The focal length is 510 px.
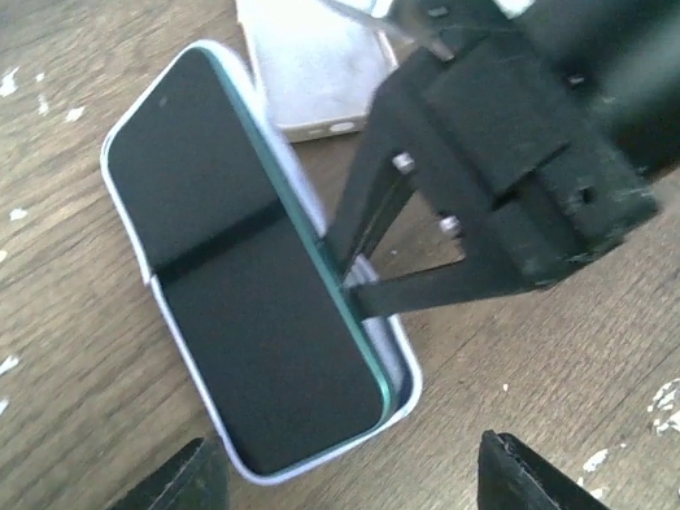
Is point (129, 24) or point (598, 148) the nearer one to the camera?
point (598, 148)

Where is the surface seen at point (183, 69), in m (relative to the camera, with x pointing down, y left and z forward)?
(-0.066, 0.056, 0.185)

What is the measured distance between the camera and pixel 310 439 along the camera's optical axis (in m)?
0.165

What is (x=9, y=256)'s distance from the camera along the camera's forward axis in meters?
0.235

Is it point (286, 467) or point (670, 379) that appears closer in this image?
point (286, 467)

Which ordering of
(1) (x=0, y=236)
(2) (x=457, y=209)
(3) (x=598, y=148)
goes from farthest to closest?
(1) (x=0, y=236) → (2) (x=457, y=209) → (3) (x=598, y=148)

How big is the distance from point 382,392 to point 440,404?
0.062m

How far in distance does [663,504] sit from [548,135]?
174mm

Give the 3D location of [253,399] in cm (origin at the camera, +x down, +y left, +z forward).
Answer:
(5.0, 3.0, 17.6)

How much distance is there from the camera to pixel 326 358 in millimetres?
161

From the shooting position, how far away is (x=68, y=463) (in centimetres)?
19.3

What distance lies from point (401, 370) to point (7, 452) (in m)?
0.158

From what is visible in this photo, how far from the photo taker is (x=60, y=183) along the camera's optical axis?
0.832 feet

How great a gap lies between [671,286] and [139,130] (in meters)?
0.240

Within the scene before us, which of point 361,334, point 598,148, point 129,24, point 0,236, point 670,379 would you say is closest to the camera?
point 598,148

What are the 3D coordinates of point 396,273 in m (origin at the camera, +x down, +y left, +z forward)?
(0.008, -0.026, 0.232)

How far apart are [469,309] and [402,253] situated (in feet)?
0.129

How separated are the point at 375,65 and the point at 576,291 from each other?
6.44 inches

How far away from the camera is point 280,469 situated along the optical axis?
0.559 ft

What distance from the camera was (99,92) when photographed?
0.924 ft

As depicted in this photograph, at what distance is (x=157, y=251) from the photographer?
7.81 inches

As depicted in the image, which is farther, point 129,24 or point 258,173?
point 129,24

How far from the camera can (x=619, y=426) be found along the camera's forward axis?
0.657 feet
